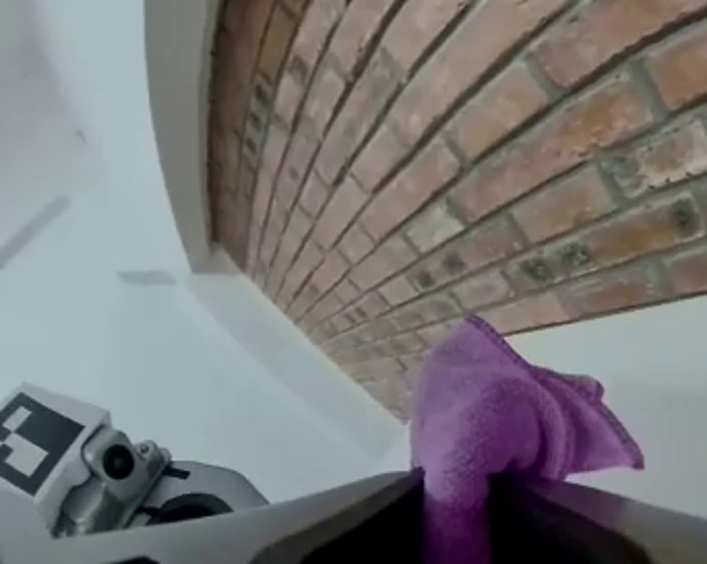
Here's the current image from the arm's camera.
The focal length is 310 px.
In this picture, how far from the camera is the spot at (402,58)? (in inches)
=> Roughly 11.9 in.
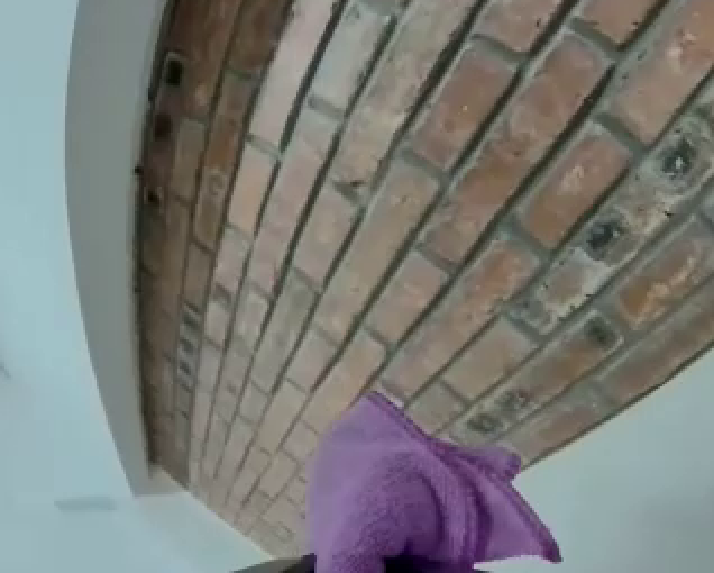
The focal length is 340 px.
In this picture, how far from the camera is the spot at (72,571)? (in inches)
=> Roughly 26.4 in.
